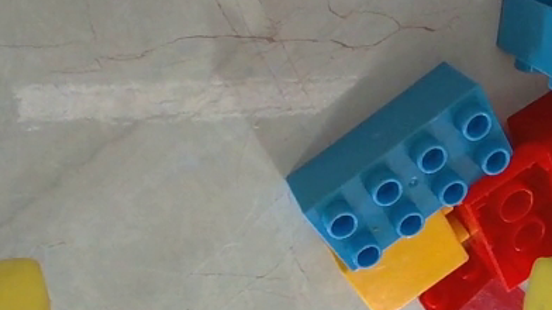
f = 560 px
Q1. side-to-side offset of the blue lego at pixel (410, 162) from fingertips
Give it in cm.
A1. right: 3.7 cm

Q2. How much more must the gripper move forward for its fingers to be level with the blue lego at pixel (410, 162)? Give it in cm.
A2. 6.7 cm

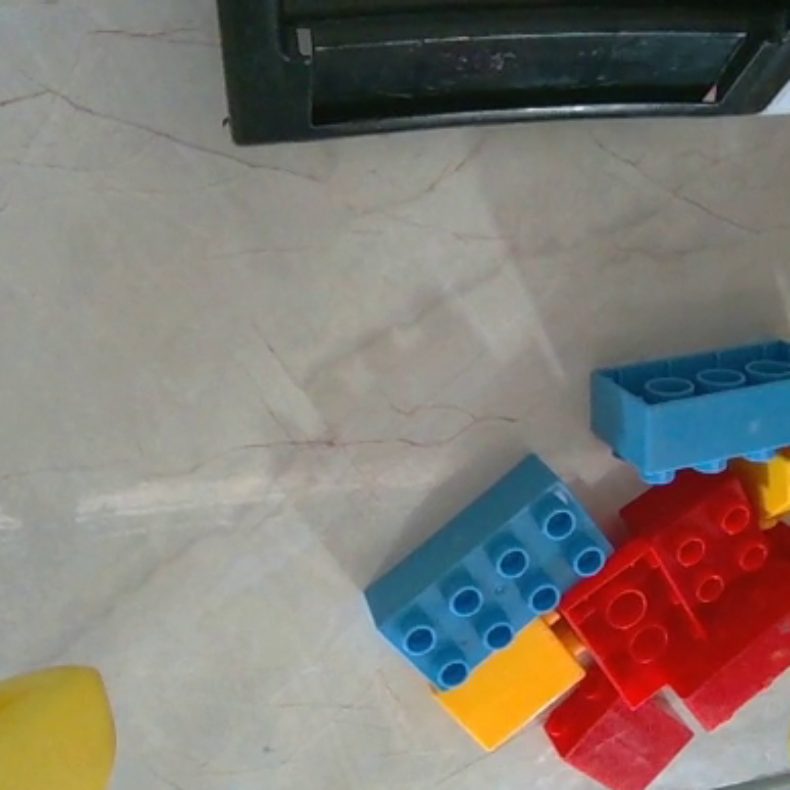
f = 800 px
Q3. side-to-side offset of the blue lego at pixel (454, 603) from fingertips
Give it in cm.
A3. right: 0.2 cm

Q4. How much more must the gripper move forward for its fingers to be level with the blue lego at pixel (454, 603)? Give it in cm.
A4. 9.9 cm

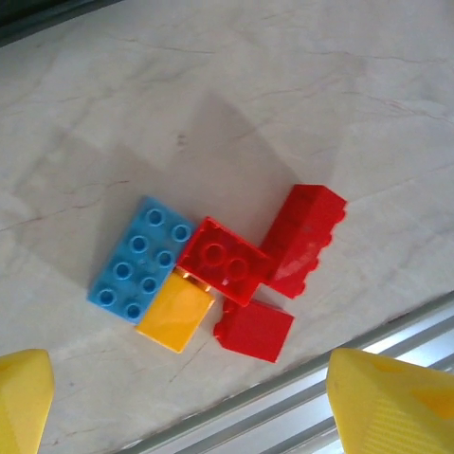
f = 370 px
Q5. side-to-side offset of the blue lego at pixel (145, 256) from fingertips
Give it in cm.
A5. left: 2.2 cm

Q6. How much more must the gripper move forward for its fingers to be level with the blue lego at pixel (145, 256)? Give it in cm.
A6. 10.3 cm

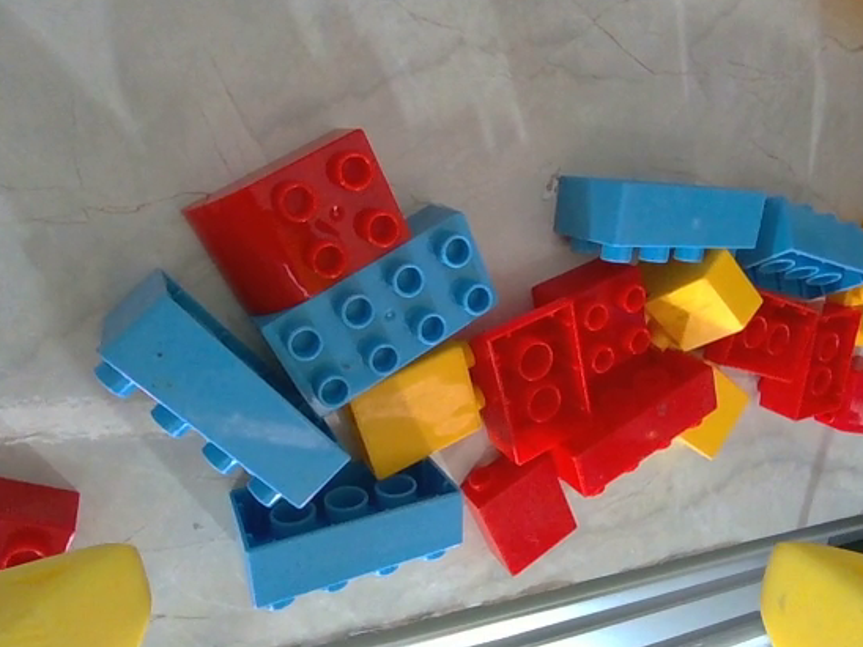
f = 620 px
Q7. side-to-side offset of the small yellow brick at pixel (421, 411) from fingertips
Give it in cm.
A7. left: 0.9 cm

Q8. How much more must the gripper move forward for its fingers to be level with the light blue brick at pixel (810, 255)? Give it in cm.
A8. 14.6 cm

